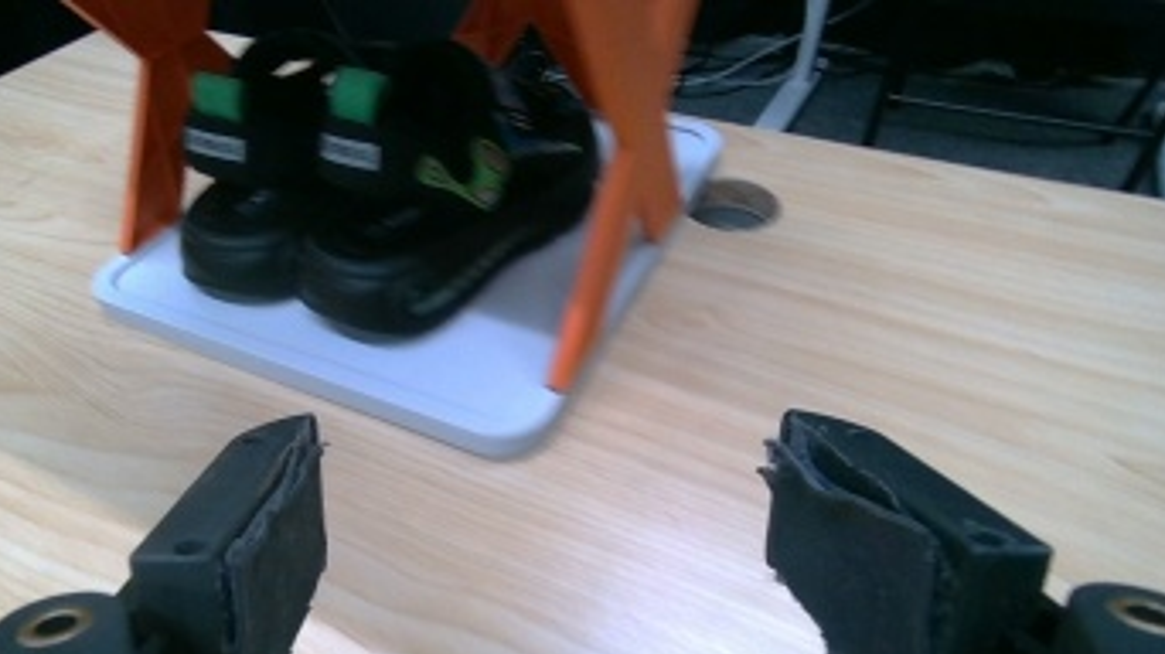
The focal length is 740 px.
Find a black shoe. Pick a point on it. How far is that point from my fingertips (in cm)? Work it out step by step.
Where the fingertips would meet: at (544, 451), depth ≈ 11.2 cm
Black shoe: at (464, 144), depth ≈ 30.6 cm
Forward = object depth − fingertip depth = 30.6 − 11.2 = 19.4 cm
Right of the fingertips ≈ -1.7 cm
Down from the fingertips ≈ -11.5 cm
Total distance = √(forward² + right² + down²) = √(19.4² + (-1.7)² + (-11.5)²) = 22.6 cm
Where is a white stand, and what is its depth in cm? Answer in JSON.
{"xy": [454, 383], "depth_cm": 29.4}
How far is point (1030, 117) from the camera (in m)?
1.64
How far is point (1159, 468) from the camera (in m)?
0.26
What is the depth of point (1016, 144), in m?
1.61
